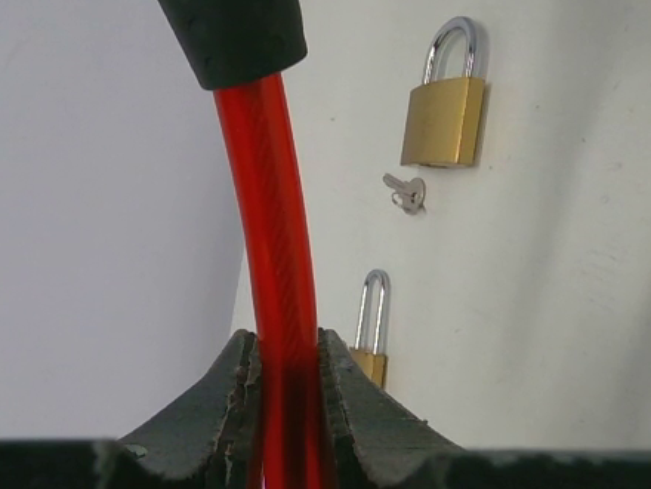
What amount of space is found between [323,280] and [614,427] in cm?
23.5

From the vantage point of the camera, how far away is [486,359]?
0.258 metres

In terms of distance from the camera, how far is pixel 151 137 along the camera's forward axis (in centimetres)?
54.2

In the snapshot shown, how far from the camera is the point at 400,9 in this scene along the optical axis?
0.351 metres

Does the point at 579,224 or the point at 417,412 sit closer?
the point at 579,224

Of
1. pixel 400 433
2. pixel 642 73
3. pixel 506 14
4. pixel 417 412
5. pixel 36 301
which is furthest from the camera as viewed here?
pixel 36 301

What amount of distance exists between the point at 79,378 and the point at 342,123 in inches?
14.95

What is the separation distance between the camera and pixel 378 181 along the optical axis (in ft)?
1.164

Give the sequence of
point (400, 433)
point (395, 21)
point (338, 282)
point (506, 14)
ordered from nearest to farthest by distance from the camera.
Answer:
1. point (400, 433)
2. point (506, 14)
3. point (395, 21)
4. point (338, 282)

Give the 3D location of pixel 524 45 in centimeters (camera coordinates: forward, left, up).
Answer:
(25.7, -8.5, 8.5)

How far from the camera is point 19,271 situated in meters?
0.523

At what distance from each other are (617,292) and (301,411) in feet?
0.456

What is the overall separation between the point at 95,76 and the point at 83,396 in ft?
1.035

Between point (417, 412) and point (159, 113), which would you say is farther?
point (159, 113)

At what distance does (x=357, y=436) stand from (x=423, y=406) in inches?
8.88

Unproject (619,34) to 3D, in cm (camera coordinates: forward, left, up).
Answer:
(21.5, -10.4, 7.4)

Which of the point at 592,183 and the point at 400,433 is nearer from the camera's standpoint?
the point at 400,433

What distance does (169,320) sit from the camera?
0.594 m

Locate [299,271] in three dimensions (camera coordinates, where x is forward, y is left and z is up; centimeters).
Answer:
(11.1, 0.5, -0.5)

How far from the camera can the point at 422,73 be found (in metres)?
0.324

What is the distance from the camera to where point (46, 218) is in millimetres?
522

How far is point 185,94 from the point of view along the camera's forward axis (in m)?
0.545

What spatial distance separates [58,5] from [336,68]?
0.255 meters
